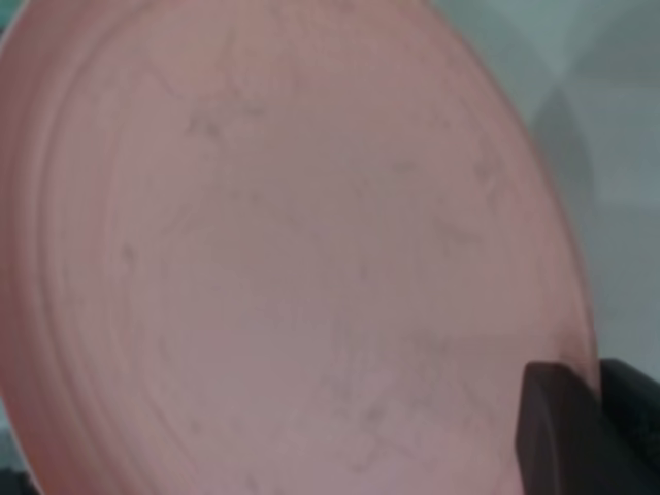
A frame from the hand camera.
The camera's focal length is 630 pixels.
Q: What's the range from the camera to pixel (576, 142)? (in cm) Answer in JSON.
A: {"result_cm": 19.6}
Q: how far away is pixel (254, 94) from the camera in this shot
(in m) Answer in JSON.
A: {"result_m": 0.175}
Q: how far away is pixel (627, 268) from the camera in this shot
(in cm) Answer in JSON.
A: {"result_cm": 18.6}
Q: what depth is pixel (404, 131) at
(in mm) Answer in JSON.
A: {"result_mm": 155}
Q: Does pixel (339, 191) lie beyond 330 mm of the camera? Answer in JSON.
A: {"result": false}
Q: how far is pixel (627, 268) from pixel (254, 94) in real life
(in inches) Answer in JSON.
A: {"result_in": 4.7}
